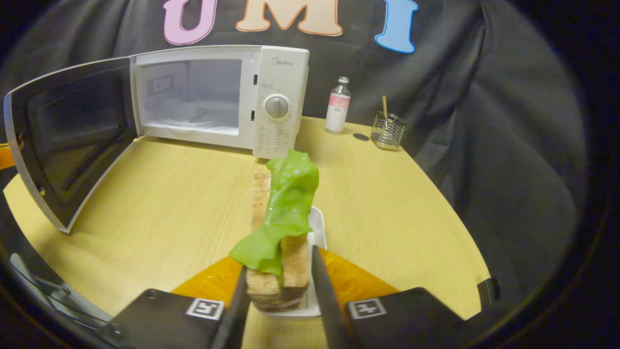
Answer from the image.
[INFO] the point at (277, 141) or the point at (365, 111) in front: point at (277, 141)
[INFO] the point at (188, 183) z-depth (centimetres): 30.6
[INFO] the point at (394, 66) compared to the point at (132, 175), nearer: point at (132, 175)
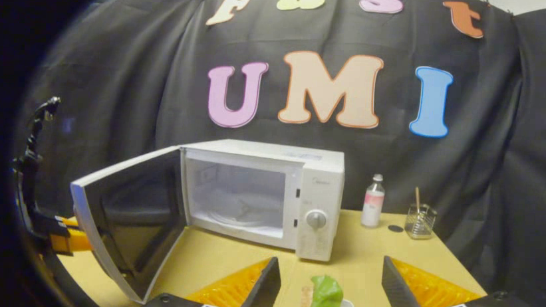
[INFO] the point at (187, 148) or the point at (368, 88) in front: point at (187, 148)
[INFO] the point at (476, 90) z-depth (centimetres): 51.2
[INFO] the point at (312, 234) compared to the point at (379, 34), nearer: point at (312, 234)
